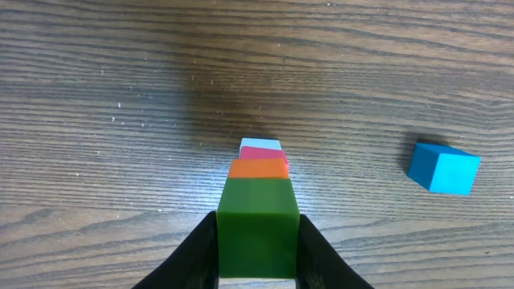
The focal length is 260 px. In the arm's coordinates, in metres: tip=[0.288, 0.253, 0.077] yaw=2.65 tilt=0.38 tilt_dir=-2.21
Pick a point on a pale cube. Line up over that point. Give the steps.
Pale cube: at (262, 144)
Spot straight below the gripper: (258, 225)
Gap right in the image ≈ 0.001 m
Gap up in the image ≈ 0.015 m
Image right, in the arm's axes = (cos(yaw), sin(yaw)) = (cos(2.65), sin(2.65)) = (-0.882, 0.472)
Image up, in the arm's axes = (-sin(yaw), cos(yaw)) = (-0.472, -0.882)
Move = gap right * image right + gap up * image up = 0.001 * (-0.882, 0.472) + 0.015 * (-0.472, -0.882) = (-0.008, -0.013) m
Target = tip + move = (0.288, 0.253) + (-0.008, -0.013) = (0.280, 0.240) m
Length of the move = sqrt((-0.008)^2 + (-0.013)^2) = 0.015 m
Lined up before moving (within 0.02 m)? 0.015 < 0.02, so yes
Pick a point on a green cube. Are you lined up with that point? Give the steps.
Green cube: at (258, 210)
Spot straight below the gripper: (258, 225)
Gap right in the image ≈ -0.001 m
Gap up in the image ≈ 0.012 m
Image right, in the arm's axes = (cos(yaw), sin(yaw)) = (cos(2.65), sin(2.65)) = (-0.882, 0.472)
Image up, in the arm's axes = (-sin(yaw), cos(yaw)) = (-0.472, -0.882)
Move = gap right * image right + gap up * image up = -0.001 * (-0.882, 0.472) + 0.012 * (-0.472, -0.882) = (-0.005, -0.011) m
Target = tip + move = (0.288, 0.253) + (-0.005, -0.011) = (0.283, 0.242) m
Length of the move = sqrt((-0.005)^2 + (-0.011)^2) = 0.012 m
Lined up (within 0.02 m)? 0.012 < 0.02, so yes
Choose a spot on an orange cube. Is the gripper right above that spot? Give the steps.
Orange cube: at (258, 168)
Spot straight below the gripper: (258, 225)
Gap right in the image ≈ -0.001 m
Gap up in the image ≈ 0.014 m
Image right, in the arm's axes = (cos(yaw), sin(yaw)) = (cos(2.65), sin(2.65)) = (-0.882, 0.472)
Image up, in the arm's axes = (-sin(yaw), cos(yaw)) = (-0.472, -0.882)
Move = gap right * image right + gap up * image up = -0.001 * (-0.882, 0.472) + 0.014 * (-0.472, -0.882) = (-0.006, -0.013) m
Target = tip + move = (0.288, 0.253) + (-0.006, -0.013) = (0.282, 0.240) m
Length of the move = sqrt((-0.006)^2 + (-0.013)^2) = 0.014 m
Lined up (within 0.02 m)? 0.014 < 0.02, so yes
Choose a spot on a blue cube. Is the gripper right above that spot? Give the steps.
Blue cube: at (443, 168)
Spot straight below the gripper: (258, 225)
Gap right in the image ≈ 0.113 m
Gap up in the image ≈ -0.001 m
Image right, in the arm's axes = (cos(yaw), sin(yaw)) = (cos(2.65), sin(2.65)) = (-0.882, 0.472)
Image up, in the arm's axes = (-sin(yaw), cos(yaw)) = (-0.472, -0.882)
Move = gap right * image right + gap up * image up = 0.113 * (-0.882, 0.472) + (-0.001) * (-0.472, -0.882) = (-0.099, 0.054) m
Target = tip + move = (0.288, 0.253) + (-0.099, 0.054) = (0.189, 0.307) m
Length of the move = sqrt((-0.099)^2 + 0.054^2) = 0.113 m
Lined up (within 0.02 m)? 0.113 >= 0.02, so no
